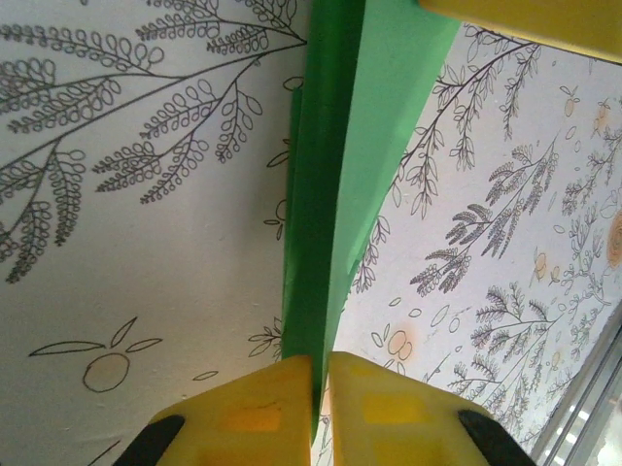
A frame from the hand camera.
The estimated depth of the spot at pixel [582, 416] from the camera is 255 mm.
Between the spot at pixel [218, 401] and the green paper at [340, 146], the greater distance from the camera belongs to the green paper at [340, 146].
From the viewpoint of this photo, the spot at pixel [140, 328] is 79 mm away.
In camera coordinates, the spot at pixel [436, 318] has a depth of 139 mm.
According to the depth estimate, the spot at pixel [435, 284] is 136 mm from the camera.
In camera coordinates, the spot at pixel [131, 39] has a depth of 70 mm.
